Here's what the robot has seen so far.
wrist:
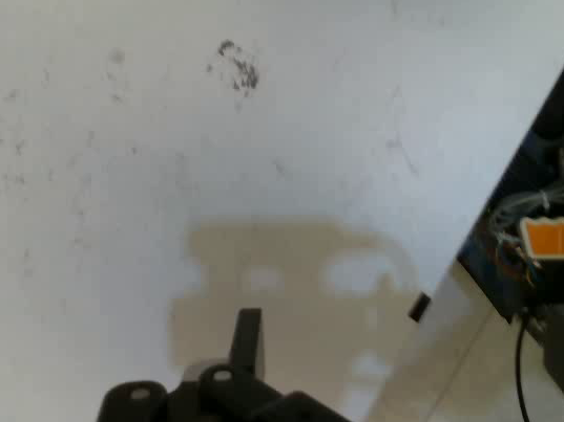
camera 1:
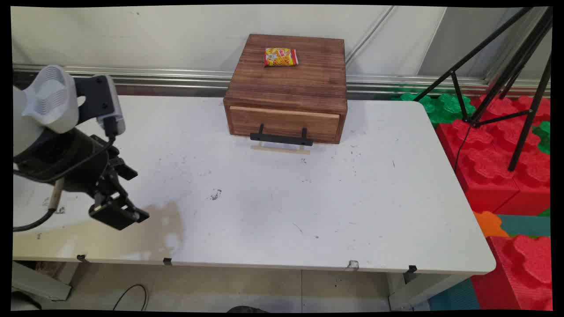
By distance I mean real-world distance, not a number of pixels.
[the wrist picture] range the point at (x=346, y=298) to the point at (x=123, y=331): 0.147 meters.
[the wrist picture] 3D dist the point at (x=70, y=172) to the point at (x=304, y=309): 0.177 meters.
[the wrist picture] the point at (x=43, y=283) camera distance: 0.422 meters.
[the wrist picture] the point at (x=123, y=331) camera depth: 0.417 meters.
